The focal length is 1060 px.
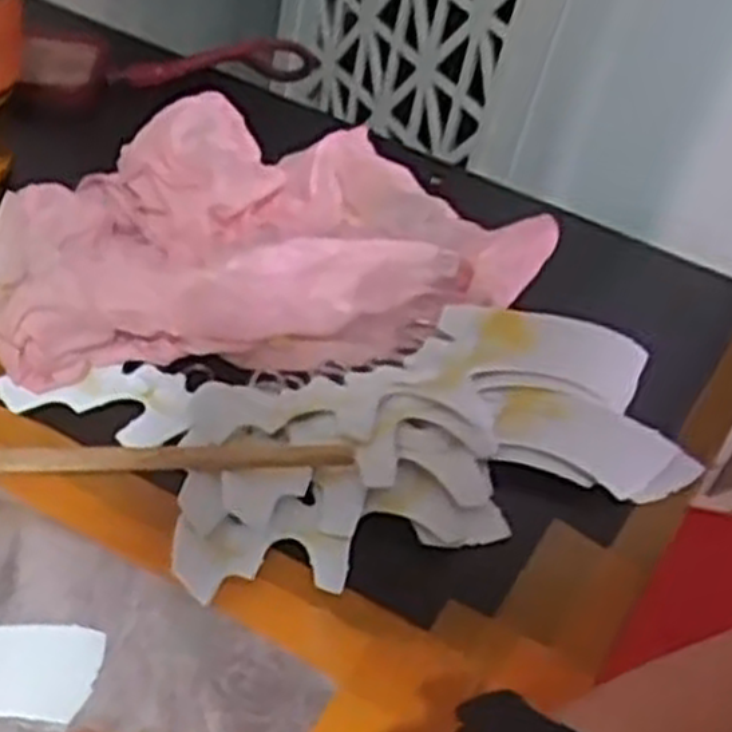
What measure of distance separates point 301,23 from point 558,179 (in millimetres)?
242

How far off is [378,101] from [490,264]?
35.1 cm

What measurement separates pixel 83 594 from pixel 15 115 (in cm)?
33.9

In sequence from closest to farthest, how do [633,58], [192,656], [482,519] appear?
1. [192,656]
2. [482,519]
3. [633,58]

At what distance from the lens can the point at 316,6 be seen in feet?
2.853

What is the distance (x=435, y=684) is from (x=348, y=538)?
0.229 feet

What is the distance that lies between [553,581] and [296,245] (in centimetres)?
19.4

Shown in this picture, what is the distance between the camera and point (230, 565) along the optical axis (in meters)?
0.402

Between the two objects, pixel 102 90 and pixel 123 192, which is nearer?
pixel 123 192

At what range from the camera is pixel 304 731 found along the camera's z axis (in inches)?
14.19

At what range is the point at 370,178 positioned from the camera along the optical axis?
1.885 ft

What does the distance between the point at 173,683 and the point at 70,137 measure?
1.229 feet

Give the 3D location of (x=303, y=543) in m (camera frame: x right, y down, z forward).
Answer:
(-0.025, 0.072, 0.420)

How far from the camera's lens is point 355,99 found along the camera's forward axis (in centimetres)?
87.1

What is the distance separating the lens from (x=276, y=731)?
1.175ft

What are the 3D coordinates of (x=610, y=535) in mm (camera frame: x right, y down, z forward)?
(104, 75, 477)

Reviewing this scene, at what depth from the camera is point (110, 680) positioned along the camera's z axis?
35.5cm

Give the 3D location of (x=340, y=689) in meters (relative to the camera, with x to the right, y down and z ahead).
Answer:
(-0.009, 0.118, 0.375)

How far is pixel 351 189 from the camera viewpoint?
56.6 centimetres

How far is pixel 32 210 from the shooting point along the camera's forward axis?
49.7 cm

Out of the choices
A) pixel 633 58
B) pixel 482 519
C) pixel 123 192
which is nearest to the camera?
pixel 482 519

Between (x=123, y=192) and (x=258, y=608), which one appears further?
(x=123, y=192)

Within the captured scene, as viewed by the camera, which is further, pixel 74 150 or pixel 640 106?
pixel 640 106
